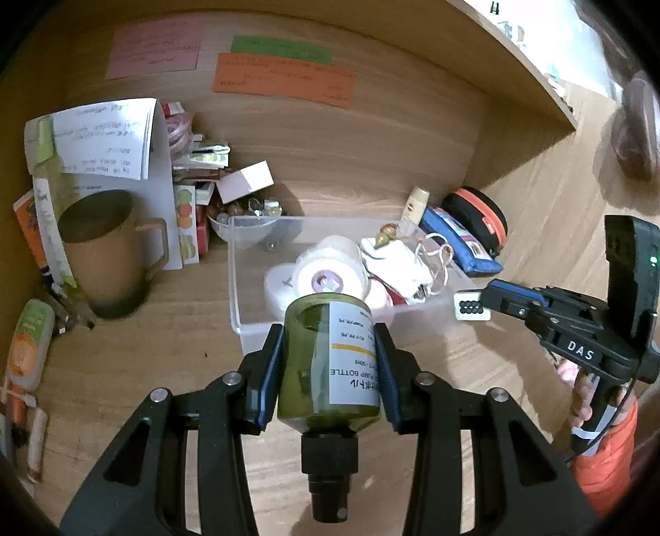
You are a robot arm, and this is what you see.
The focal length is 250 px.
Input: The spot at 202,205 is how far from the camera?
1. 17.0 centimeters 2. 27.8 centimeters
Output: 2
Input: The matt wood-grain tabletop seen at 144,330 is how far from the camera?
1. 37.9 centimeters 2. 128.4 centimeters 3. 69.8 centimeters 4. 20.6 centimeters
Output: 4
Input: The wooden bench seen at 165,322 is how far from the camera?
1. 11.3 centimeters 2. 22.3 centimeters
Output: 2
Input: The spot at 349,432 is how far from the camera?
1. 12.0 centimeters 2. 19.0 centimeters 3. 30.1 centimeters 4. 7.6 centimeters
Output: 4
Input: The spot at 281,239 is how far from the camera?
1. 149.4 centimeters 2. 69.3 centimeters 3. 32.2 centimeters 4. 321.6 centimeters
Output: 3
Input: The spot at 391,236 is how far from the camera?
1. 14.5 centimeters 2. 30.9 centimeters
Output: 2
